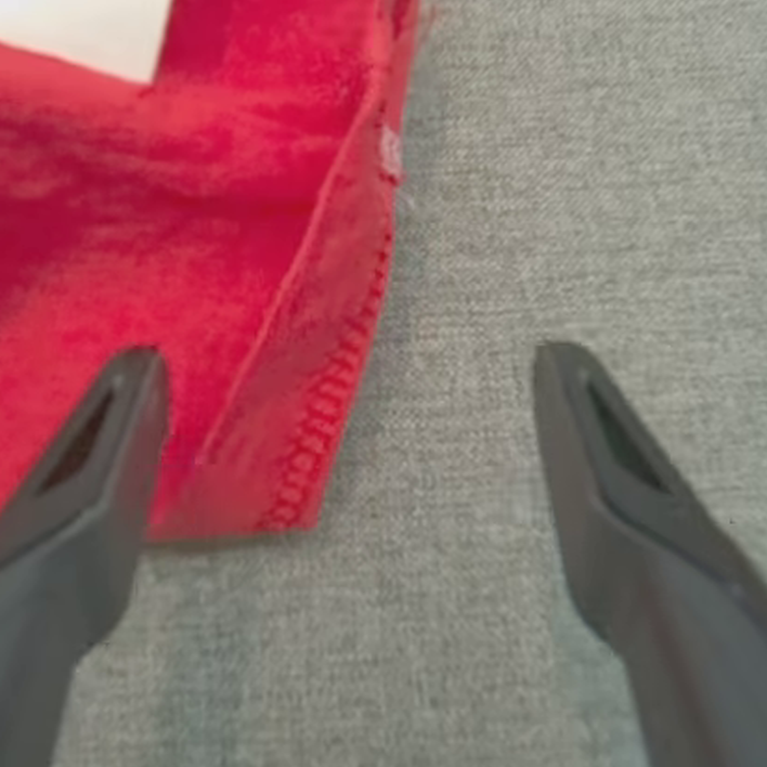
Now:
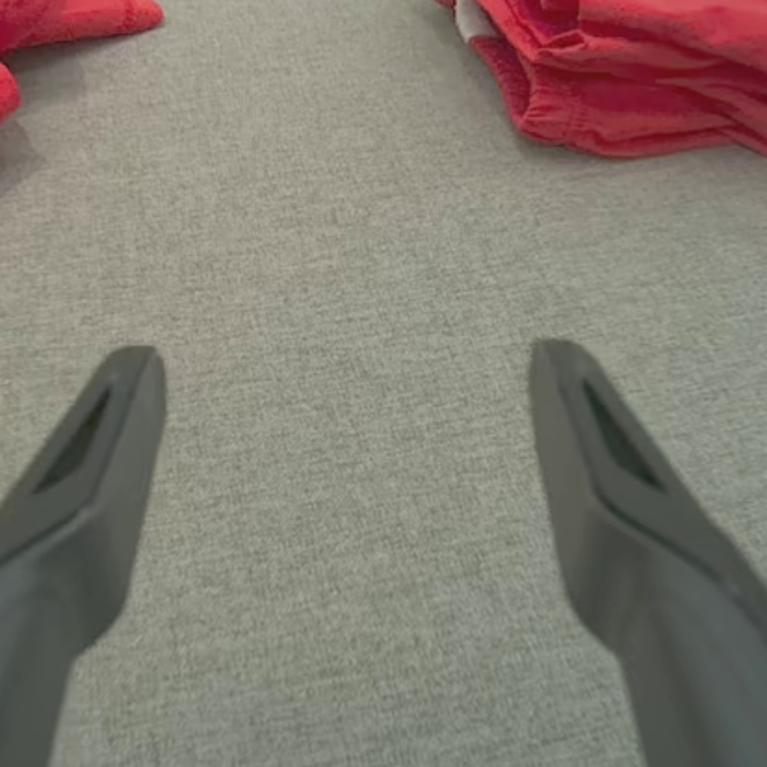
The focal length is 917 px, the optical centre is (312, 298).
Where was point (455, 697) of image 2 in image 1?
out of view
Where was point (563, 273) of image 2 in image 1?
out of view
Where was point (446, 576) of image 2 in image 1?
out of view
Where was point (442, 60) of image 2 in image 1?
out of view
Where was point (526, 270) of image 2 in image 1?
out of view
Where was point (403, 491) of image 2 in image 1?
out of view
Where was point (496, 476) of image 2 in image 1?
out of view
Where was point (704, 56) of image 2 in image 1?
out of view
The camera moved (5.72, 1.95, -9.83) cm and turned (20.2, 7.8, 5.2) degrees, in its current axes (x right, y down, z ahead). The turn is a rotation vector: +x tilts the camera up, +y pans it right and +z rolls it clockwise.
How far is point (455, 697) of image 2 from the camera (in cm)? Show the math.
In image 1: out of view, so can't triangulate
Depth by eye ≈ 18.6 cm
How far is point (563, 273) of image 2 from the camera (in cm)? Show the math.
In image 1: out of view, so can't triangulate
Depth by eye ≈ 26.2 cm
